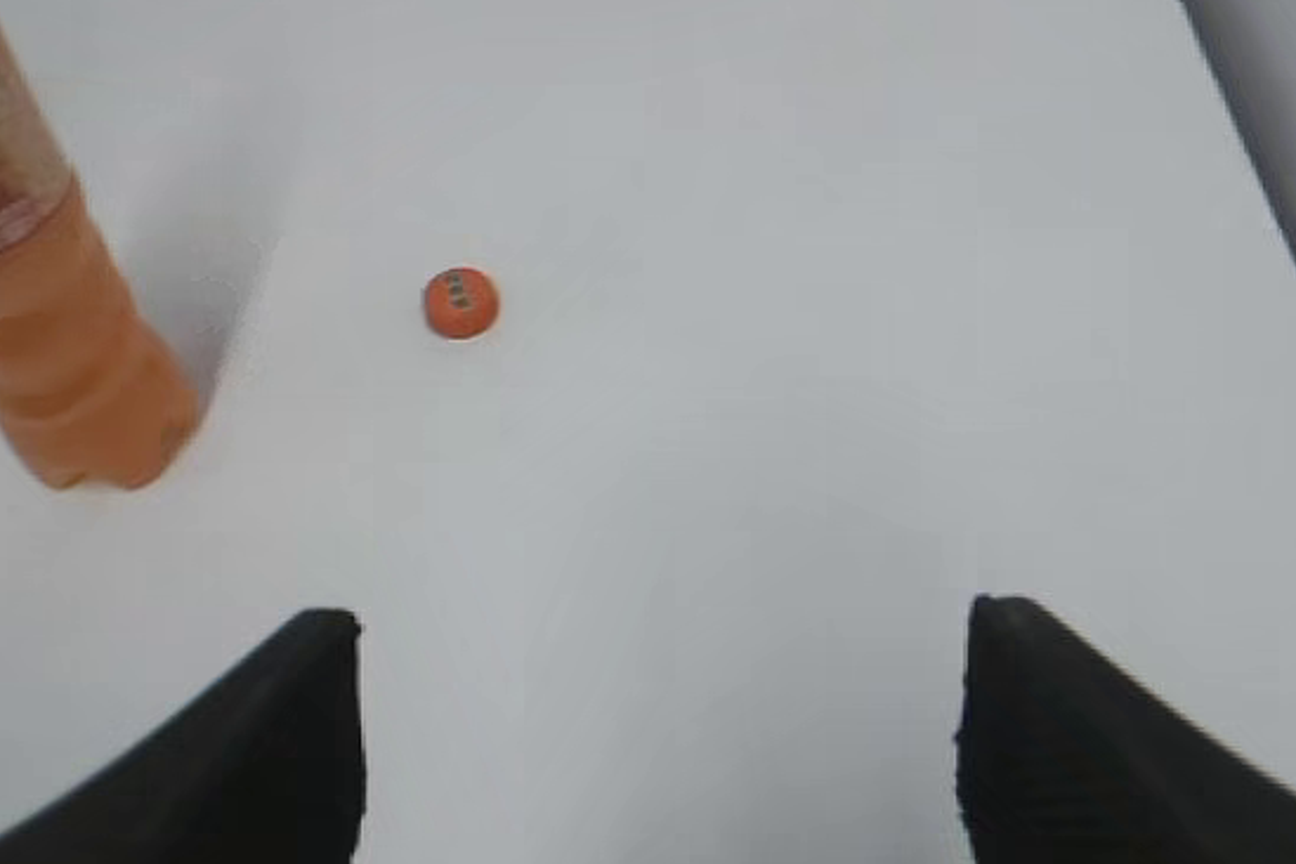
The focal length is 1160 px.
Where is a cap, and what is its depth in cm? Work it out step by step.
Position in the image: (463, 300)
Opposite edges: (423, 303), (499, 303)
Size in the image = 499 - 423 = 76 px
Physical size ≈ 3.0 cm
Distance = focal length × physical size / size in the image = 1160 × 3.0 / 76 = 45.8 cm
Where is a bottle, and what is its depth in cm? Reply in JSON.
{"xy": [36, 308], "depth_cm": 36.2}
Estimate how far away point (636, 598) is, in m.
0.400
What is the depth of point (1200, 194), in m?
0.519
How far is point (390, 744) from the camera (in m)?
0.370
